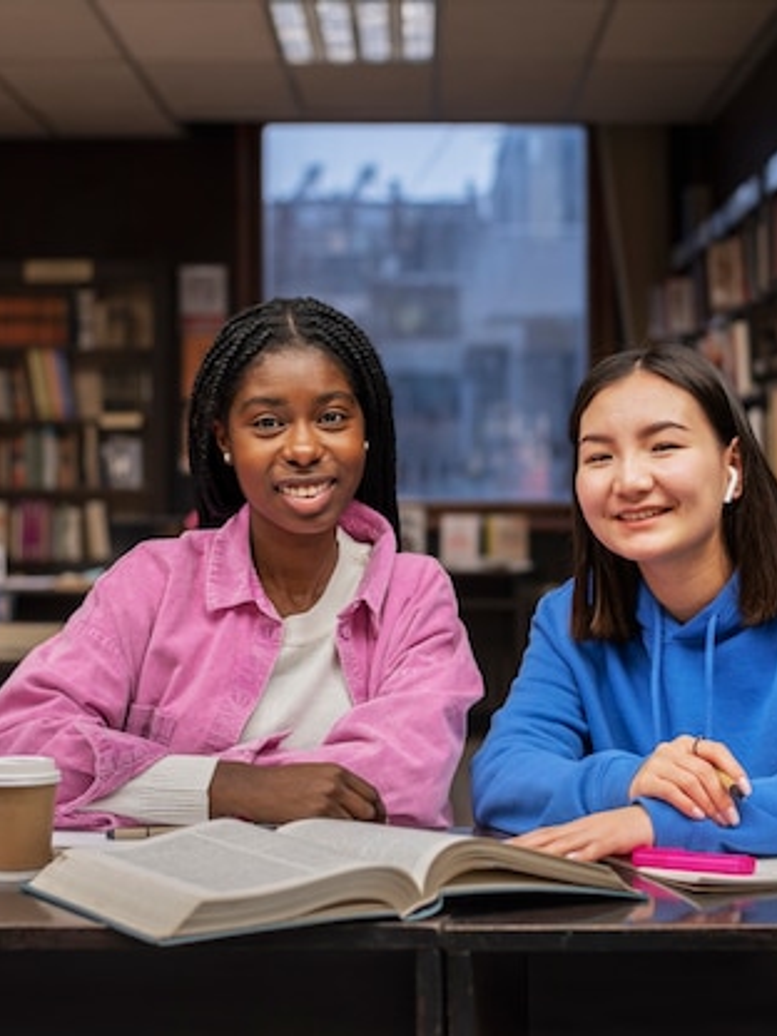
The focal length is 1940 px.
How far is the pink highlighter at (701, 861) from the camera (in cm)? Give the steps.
Edges: (630, 856), (756, 866)
Actual size across the view ≈ 9.8 cm
Size in the image = √((756 − 630)² + (866 − 856)²) = 126 px
Distance = focal length × actual size / size in the image = 1940 × 9.8 / 126 = 150.9 cm
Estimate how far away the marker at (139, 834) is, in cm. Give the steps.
Edges: (107, 831), (181, 827)
Actual size across the view ≈ 6.6 cm
Size in the image = √((181 − 107)² + (831 − 827)²) = 74 px
Distance = focal length × actual size / size in the image = 1940 × 6.6 / 74 = 173.0 cm
